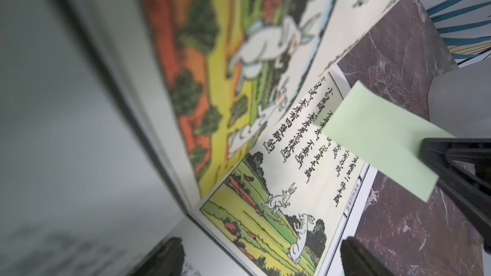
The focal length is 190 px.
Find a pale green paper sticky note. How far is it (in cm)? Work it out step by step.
Position in the image: (370, 126)
Edge pixels: (374, 166), (410, 112)
Span in pixels = √((410 − 374)² + (166 − 112)²) = 65 px
Physical span ≈ 5.3 cm
Depth = focal length × physical span ÷ span in pixels = 190 × 5.3 ÷ 65 = 15.5 cm
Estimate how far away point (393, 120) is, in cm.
15.6
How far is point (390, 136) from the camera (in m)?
0.151
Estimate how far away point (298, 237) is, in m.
0.147
